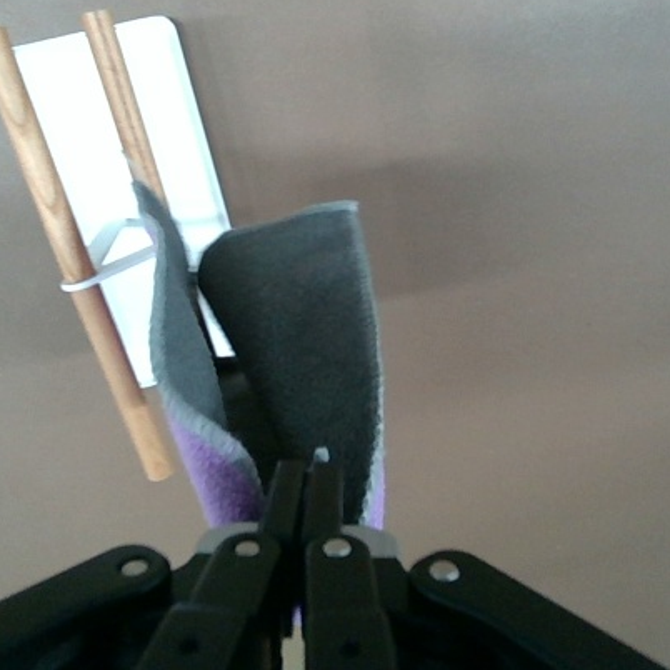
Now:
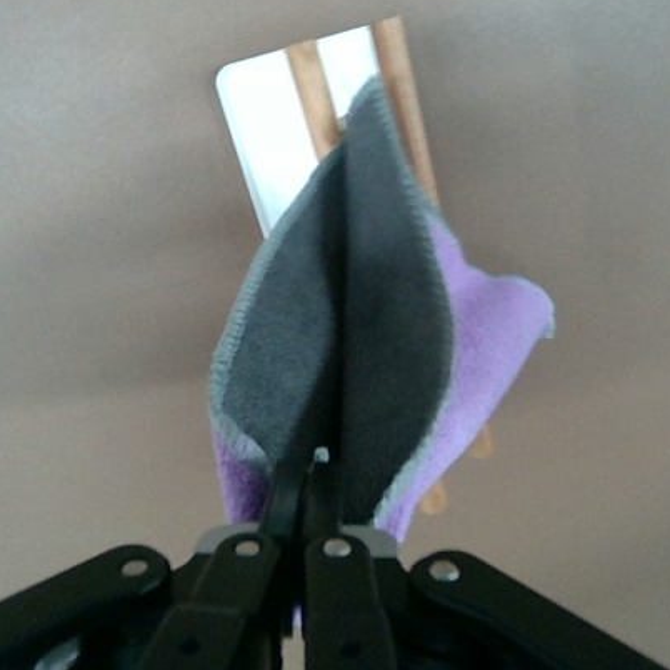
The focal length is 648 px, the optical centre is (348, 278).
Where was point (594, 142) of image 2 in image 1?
[397, 141]
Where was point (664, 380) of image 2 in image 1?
[481, 381]
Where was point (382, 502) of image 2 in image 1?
moved
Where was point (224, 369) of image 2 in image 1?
moved
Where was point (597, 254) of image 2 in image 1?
[405, 251]
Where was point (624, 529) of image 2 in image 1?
[445, 523]
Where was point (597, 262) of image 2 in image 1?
[405, 259]
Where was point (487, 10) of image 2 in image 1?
[279, 7]
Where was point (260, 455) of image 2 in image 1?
moved
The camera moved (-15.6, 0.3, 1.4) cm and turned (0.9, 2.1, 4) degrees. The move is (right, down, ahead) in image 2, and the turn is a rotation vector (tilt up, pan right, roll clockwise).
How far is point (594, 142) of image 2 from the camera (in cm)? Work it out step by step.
In image 1: (397, 141)
Lens distortion: small
With the camera's turn undone = (397, 141) rotated by (-0.9, -2.1, -4) degrees = (364, 150)
Shift in x = 364 - 594 = -230 px
Pixels from centre = 364 - 348 = 16 px
Depth = (focal length * move right - pixels from centre * move ahead) / shift = (648 * (-15.6) - 16 * 1.4) / (-230) = (-10108.8 - 22.4) / (-230) = -10131.2 / (-230) = 44.0 cm
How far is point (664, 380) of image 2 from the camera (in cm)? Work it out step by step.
In image 1: (481, 381)
Lens distortion: small
With the camera's turn undone = (481, 381) rotated by (-0.9, -2.1, -4) degrees = (464, 382)
Shift in x = 464 - 664 = -200 px
Pixels from centre = 464 - 348 = 116 px
Depth = (focal length * move right - pixels from centre * move ahead) / shift = (648 * (-15.6) - 116 * 1.4) / (-200) = (-10108.8 - 162.4) / (-200) = -10271.2 / (-200) = 51.4 cm
